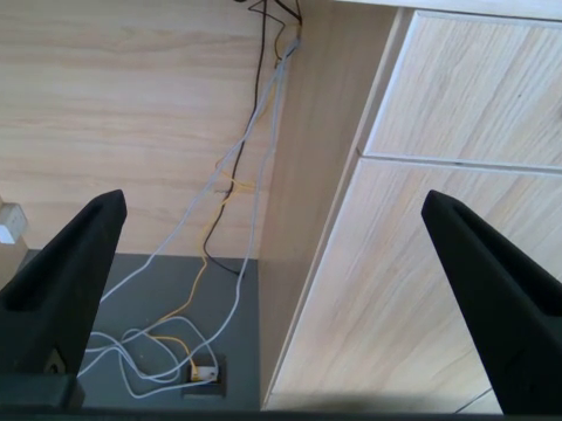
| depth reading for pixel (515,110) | 33.3 cm |
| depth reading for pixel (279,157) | 90.0 cm |
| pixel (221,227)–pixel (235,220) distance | 5.3 cm |
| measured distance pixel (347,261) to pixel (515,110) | 22.7 cm |
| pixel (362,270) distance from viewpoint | 48.8 cm |
